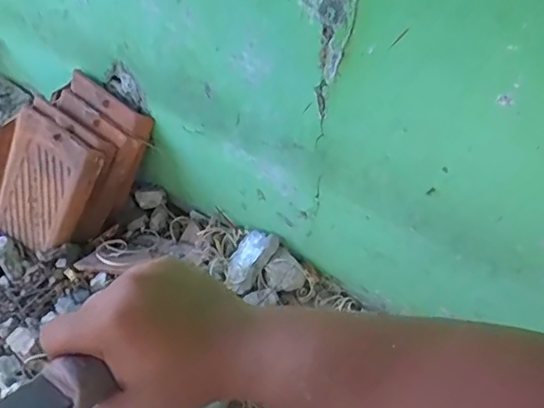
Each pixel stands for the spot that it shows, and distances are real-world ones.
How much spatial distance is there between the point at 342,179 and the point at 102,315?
0.500 metres

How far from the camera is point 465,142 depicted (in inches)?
24.48

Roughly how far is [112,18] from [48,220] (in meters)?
0.373

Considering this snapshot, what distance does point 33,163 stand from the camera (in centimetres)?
97.2

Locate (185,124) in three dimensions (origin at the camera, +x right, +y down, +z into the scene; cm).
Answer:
(-13.9, -12.9, 90.5)

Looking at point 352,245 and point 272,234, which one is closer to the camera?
point 352,245

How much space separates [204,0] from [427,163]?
1.139 feet

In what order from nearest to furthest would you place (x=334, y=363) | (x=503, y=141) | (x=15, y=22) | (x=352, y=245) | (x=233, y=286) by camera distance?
(x=334, y=363) < (x=503, y=141) < (x=352, y=245) < (x=233, y=286) < (x=15, y=22)

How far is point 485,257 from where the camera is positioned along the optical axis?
2.329ft

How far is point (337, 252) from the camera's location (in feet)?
2.859

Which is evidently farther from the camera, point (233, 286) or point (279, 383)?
point (233, 286)

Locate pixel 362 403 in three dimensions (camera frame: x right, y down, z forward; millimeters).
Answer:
(49, 108, 301)

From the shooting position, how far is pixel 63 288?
96.7cm

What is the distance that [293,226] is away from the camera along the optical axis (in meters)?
0.905

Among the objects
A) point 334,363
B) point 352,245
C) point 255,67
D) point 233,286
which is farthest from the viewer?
point 233,286

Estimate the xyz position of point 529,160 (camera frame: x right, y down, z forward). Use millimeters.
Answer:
(272, -45, 585)

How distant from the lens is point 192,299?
33.7 cm

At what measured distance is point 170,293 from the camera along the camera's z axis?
0.332 m

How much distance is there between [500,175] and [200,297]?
0.422 metres

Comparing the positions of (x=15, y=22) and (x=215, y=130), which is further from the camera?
(x=15, y=22)

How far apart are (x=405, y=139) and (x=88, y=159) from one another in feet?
1.728

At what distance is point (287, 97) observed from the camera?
72.9cm

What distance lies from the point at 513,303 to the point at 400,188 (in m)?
0.212
